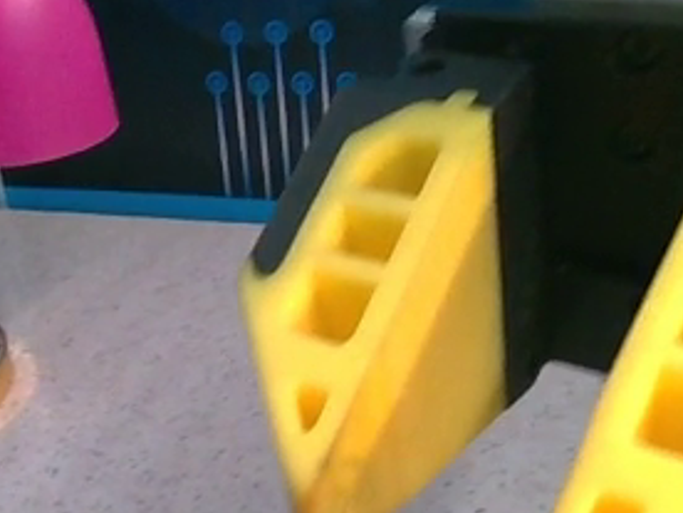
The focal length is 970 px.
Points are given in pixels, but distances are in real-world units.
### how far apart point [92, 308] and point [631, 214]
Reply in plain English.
The distance is about 20.0 inches.

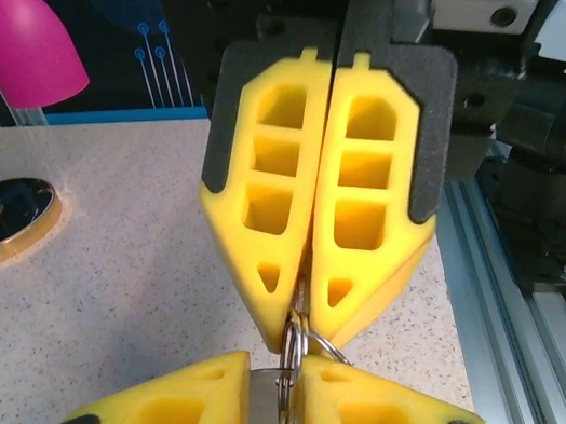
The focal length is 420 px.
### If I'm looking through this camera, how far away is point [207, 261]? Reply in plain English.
The depth is 16.0 inches.

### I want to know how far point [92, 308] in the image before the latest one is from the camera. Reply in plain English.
I'd say 24.4 inches.

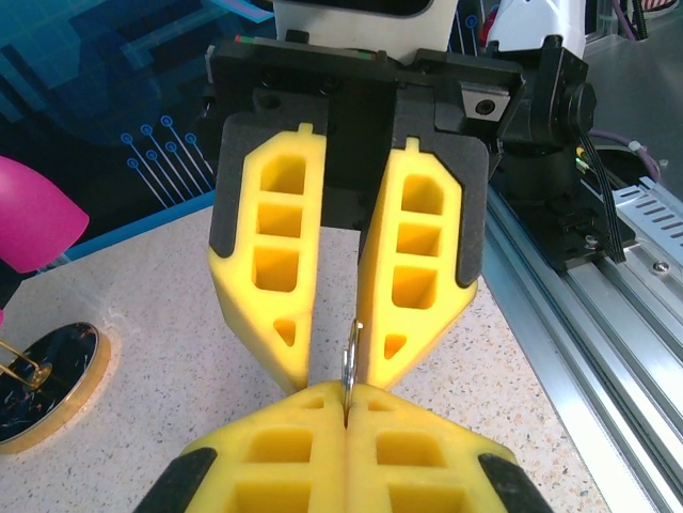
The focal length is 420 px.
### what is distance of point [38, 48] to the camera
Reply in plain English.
I'd estimate 22.3 inches.

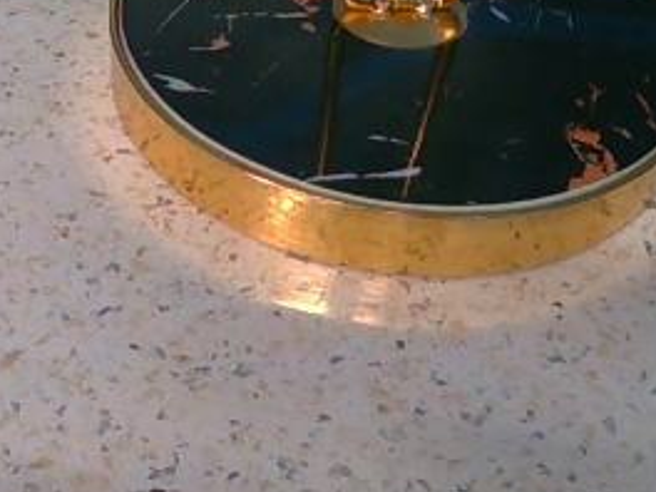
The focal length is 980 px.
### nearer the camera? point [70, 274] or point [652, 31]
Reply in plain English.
Point [70, 274] is closer.

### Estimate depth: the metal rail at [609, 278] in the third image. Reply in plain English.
Close to 12.9 inches.

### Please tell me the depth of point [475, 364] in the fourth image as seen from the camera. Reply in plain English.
Roughly 8.5 inches from the viewpoint.

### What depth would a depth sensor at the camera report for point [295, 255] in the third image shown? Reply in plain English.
The depth is 3.9 inches.

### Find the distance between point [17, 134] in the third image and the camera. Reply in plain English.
It's roughly 25.1 inches from the lens.

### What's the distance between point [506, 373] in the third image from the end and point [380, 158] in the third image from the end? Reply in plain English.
Looks like 10.7 inches.

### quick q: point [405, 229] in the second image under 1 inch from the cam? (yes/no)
no

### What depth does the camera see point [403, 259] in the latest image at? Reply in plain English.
The depth is 8.8 inches.

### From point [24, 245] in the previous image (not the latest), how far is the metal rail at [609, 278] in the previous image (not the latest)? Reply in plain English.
Around 19.9 inches.

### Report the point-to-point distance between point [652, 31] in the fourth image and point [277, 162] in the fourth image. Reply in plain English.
Best guess: 4.5 inches.

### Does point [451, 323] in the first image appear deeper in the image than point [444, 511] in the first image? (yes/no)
no

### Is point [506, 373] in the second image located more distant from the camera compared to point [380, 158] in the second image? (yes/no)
yes

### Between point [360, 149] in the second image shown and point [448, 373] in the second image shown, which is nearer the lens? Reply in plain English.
It looks like point [360, 149] in the second image shown is nearer.

